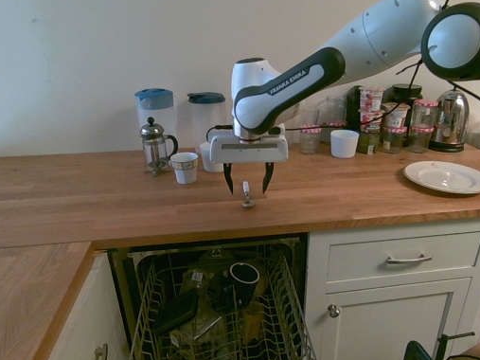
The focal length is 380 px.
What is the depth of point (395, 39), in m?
0.62
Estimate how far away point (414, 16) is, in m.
0.59
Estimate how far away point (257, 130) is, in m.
0.78
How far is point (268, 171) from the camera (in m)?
1.00
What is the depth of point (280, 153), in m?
0.97
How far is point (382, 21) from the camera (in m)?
0.62
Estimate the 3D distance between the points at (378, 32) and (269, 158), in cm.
42.8
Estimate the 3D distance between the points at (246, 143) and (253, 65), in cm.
19.5
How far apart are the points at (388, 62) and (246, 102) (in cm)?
27.4
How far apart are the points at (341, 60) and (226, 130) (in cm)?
36.7
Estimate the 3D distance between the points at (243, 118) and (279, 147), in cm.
20.8
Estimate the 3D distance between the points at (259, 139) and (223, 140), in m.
0.09
